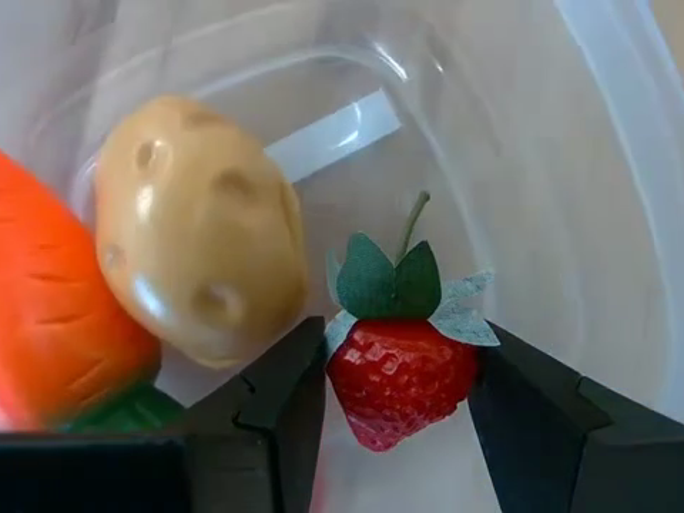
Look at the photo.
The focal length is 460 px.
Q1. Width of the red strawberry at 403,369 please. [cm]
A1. 2.5

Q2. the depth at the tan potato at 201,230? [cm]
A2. 8.8

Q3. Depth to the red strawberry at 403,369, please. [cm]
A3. 8.6

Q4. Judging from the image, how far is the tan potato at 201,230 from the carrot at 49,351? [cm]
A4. 3.9

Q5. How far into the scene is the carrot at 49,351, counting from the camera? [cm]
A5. 8.9

